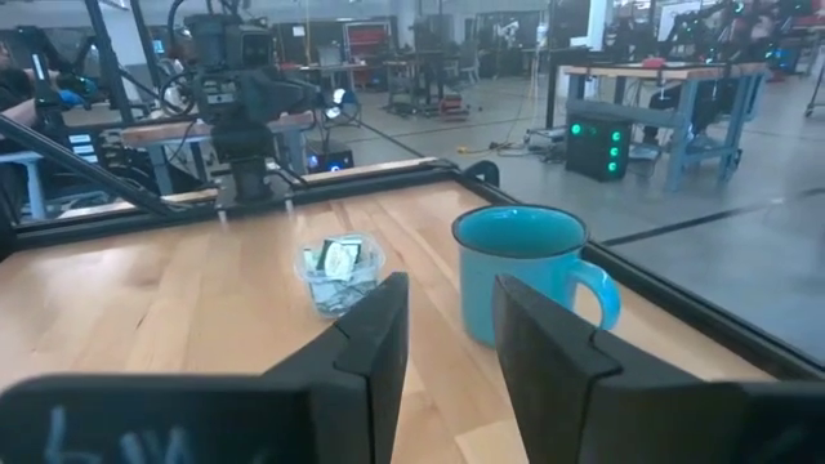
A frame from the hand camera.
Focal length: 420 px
Relative to the gripper, the mug @ (522, 240) is on the right.
The forward offset of the mug @ (522, 240) from the gripper's fingertips along the approach axis is 27.9 cm.
